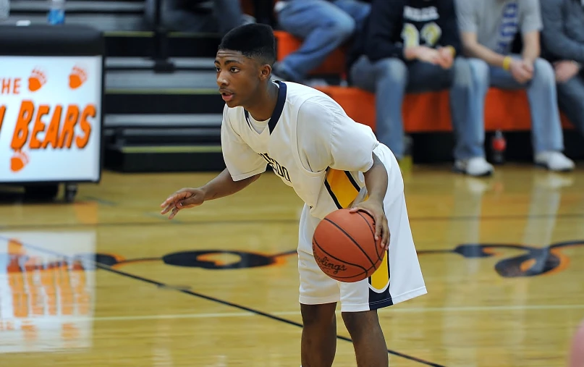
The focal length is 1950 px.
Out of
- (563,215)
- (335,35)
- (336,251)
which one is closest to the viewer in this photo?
(336,251)

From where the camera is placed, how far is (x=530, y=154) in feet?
63.1

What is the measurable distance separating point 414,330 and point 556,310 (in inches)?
33.4

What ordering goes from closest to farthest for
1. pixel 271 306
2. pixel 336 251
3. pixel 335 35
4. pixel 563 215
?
pixel 336 251
pixel 271 306
pixel 563 215
pixel 335 35

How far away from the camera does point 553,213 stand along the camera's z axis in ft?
42.0

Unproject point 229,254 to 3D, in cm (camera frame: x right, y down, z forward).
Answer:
(-33, 37, 1019)

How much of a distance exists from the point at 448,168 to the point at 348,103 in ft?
4.79

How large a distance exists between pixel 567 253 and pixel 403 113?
22.4 ft

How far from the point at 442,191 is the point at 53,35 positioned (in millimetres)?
3442

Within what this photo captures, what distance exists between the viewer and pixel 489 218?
12.3m

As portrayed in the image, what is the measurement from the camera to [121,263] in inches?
381

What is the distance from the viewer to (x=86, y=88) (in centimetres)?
1291

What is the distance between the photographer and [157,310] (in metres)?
7.95

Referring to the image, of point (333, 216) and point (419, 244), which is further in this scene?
point (419, 244)

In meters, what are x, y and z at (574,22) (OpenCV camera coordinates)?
(2.57, -1.46, 17.73)

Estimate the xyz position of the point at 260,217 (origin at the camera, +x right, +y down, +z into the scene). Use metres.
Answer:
(-0.20, 0.21, 12.27)

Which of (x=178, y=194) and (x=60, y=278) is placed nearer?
(x=178, y=194)

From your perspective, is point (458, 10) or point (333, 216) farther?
point (458, 10)

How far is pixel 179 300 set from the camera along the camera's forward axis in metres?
8.32

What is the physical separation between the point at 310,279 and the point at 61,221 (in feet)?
19.9

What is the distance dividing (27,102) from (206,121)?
4.77 meters

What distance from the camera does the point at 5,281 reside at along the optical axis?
29.0 ft

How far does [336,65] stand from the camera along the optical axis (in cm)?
1792
